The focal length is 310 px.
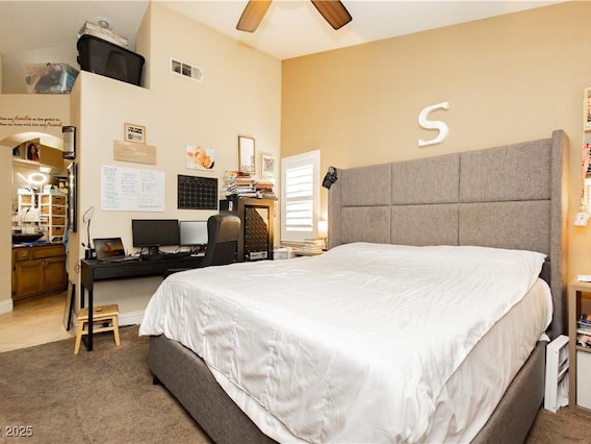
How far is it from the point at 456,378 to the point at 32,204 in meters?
6.92

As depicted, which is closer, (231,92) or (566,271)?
(566,271)

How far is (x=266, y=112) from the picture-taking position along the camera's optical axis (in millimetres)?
4499

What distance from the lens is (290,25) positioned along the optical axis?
11.7ft

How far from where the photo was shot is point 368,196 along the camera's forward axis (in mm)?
3351

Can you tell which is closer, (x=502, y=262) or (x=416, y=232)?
(x=502, y=262)

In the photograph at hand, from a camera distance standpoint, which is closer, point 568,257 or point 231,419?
point 231,419

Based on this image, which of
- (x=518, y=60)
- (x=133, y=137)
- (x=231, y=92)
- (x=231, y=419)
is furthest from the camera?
(x=231, y=92)

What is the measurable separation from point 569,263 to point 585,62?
1479mm

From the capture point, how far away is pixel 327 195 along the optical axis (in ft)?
12.7

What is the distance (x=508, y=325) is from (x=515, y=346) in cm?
15

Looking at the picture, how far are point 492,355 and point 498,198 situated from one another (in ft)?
5.60

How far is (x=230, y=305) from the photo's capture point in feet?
4.69

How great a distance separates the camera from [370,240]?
130 inches

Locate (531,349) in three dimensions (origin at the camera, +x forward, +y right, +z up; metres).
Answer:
(1.69, 1.31, -0.71)

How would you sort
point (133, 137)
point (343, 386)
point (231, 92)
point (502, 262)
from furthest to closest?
point (231, 92) > point (133, 137) > point (502, 262) > point (343, 386)

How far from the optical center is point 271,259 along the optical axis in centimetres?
410

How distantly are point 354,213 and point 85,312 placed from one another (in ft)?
9.04

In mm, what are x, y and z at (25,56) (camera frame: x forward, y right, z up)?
(4300, -3587, 2198)

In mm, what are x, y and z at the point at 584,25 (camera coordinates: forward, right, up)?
(2211, 2120, 1440)

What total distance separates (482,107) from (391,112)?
2.93 feet

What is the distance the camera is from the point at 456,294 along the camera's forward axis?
1488 millimetres

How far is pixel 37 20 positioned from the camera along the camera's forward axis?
11.7 ft
